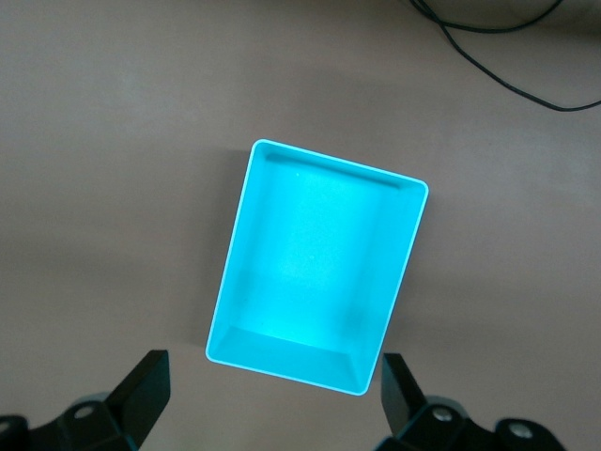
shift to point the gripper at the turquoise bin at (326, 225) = right: 2 inches / up: 1 inch
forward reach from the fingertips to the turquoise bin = 17 inches
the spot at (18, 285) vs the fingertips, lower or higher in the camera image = higher
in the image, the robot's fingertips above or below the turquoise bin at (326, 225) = below
